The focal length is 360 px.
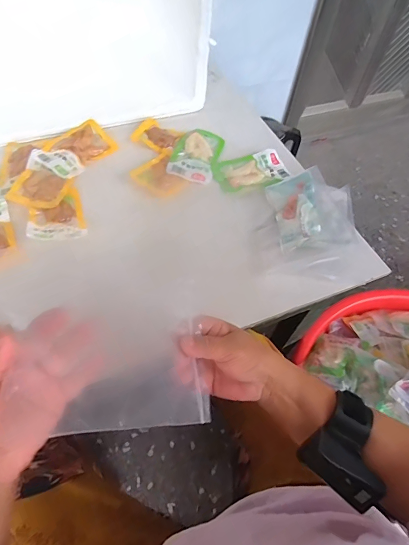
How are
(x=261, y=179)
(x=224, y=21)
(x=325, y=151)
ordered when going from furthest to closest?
1. (x=325, y=151)
2. (x=224, y=21)
3. (x=261, y=179)

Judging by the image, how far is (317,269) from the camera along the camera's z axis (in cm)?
53.3

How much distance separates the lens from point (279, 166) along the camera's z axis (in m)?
0.68

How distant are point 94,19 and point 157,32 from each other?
146 millimetres

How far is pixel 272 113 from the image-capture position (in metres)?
1.28

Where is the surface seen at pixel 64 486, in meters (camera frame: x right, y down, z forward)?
(-0.155, 0.237, 0.398)

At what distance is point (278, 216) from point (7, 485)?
48.8cm

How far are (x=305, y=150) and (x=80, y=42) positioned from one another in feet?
3.18

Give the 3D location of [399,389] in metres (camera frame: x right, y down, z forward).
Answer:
(0.361, 0.217, 0.669)

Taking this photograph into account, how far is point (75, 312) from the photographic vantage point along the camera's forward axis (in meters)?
0.45

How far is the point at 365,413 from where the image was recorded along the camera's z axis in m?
0.34

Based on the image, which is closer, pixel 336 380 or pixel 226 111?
pixel 336 380

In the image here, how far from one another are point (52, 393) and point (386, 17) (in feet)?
5.04

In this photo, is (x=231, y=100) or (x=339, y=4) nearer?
(x=231, y=100)

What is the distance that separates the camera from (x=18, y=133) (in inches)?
29.30

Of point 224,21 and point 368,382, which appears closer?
point 368,382

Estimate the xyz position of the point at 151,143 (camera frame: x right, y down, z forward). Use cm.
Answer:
(-10.0, -24.6, 68.5)

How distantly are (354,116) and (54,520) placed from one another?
1.64 meters

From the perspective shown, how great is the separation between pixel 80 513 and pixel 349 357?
56.0 cm

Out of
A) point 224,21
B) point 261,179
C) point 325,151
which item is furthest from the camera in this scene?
point 325,151

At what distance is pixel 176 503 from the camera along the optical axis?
763 millimetres

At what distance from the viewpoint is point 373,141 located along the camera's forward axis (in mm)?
1523

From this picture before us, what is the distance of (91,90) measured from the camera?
0.85m
